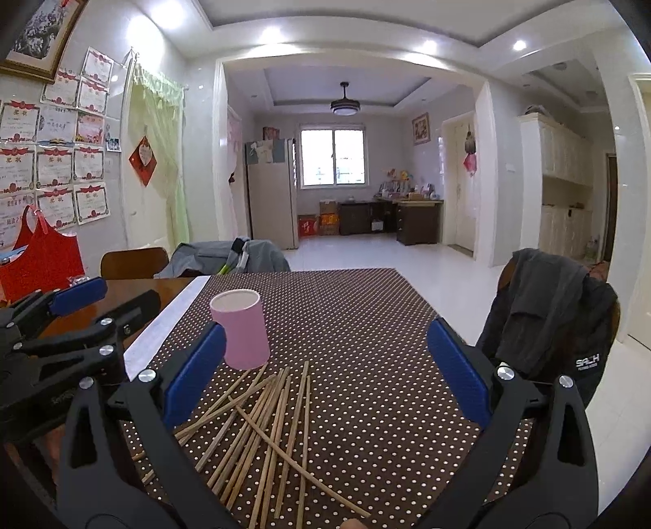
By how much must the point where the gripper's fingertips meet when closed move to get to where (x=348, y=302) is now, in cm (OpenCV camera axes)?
(4.7, 7.8, 43.6)

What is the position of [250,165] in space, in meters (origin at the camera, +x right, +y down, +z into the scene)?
(-1.170, -1.306, 3.525)

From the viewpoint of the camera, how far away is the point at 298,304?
56.1cm

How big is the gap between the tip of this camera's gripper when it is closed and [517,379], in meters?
0.095

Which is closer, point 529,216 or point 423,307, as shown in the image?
point 423,307

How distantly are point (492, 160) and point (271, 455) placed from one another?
10.828ft

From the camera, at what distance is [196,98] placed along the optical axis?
188.5cm

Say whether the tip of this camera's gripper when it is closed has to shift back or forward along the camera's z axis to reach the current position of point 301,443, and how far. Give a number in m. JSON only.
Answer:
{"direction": "forward", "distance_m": 0.086}

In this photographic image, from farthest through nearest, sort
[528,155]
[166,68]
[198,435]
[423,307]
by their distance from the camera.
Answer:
1. [528,155]
2. [166,68]
3. [423,307]
4. [198,435]

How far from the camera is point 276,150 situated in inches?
139.03

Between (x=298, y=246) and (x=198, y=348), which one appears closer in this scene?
(x=198, y=348)

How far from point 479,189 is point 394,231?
2.129 m

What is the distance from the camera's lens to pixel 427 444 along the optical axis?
0.642ft

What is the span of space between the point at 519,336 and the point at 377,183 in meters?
4.871

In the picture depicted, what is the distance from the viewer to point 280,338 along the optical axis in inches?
16.81

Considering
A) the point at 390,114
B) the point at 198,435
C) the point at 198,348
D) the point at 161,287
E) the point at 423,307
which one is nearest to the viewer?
the point at 198,348

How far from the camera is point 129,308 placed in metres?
0.094

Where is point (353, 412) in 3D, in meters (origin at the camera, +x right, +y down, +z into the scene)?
(0.032, 0.195, 0.259)

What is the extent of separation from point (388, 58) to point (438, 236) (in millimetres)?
2868

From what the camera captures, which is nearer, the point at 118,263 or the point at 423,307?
the point at 423,307

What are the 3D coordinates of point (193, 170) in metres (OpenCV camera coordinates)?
(-1.272, -0.774, 2.058)

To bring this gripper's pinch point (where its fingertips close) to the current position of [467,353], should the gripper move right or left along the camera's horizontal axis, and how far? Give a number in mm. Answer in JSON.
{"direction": "right", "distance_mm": 52}

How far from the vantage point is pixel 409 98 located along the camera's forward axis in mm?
3652

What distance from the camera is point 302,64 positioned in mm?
2183

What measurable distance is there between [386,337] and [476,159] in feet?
11.705

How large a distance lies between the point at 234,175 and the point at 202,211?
0.855 meters

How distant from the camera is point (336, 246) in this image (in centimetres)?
395.2
